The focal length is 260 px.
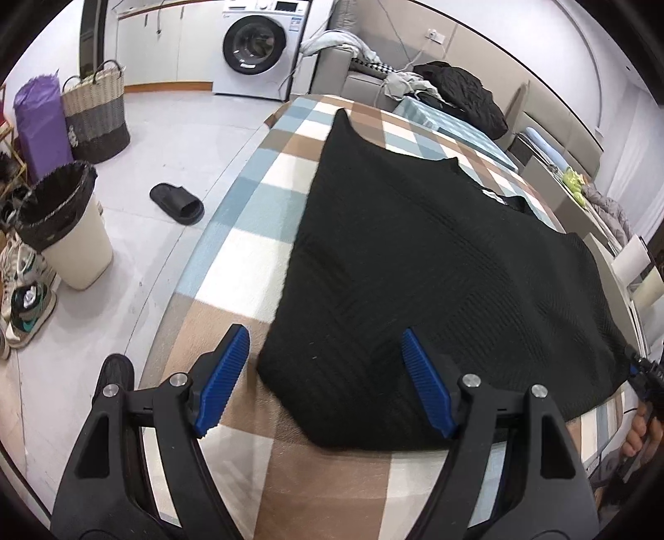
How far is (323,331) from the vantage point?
5.90 inches

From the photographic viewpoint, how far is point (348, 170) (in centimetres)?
25.9

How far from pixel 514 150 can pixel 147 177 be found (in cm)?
345.6

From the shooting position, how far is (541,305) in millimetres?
220

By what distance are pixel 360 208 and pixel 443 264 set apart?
0.294 ft

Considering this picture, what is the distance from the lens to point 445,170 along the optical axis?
371 millimetres

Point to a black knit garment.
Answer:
[436, 270]

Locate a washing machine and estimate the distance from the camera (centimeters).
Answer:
(257, 46), 153.5 centimeters

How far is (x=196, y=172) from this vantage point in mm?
1112

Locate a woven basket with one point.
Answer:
(98, 121)

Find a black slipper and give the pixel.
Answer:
(176, 204)

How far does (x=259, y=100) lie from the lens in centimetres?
189.5

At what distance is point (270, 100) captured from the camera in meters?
1.940

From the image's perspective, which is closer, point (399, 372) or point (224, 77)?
point (399, 372)

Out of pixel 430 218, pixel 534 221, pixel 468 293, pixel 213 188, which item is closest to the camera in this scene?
pixel 468 293

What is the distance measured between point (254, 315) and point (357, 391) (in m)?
0.082

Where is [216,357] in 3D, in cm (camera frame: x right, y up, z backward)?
(-4.0, -3.5, -8.4)

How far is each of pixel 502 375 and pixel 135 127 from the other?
2201mm

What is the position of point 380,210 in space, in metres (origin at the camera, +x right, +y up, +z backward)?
(0.051, 0.048, -0.231)

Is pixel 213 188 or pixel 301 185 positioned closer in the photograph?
pixel 301 185

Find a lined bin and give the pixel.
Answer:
(67, 233)

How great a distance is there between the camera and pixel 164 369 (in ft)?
0.401
